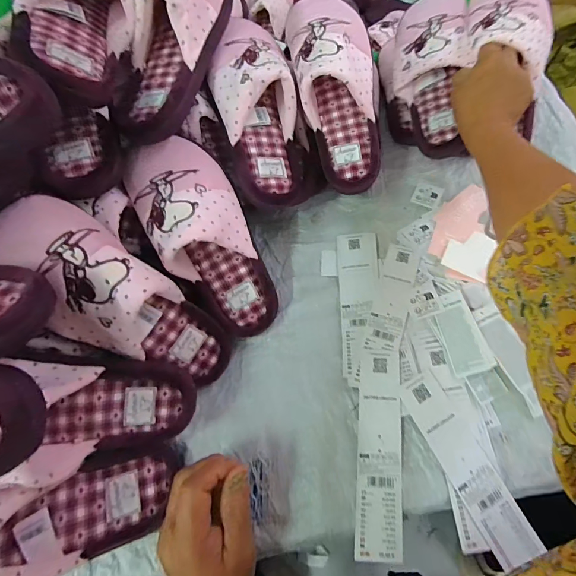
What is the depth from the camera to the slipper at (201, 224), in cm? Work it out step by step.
Edge pixels: (157, 143), (247, 337)
Actual span across the line of sight ≈ 23.4 cm
Apparent span = √((247 − 157)² + (337 − 143)²) = 214 px
Focal length ≈ 360 px
Distance from the camera = focal length × actual span / apparent span = 360 × 23.4 / 214 = 39.4 cm
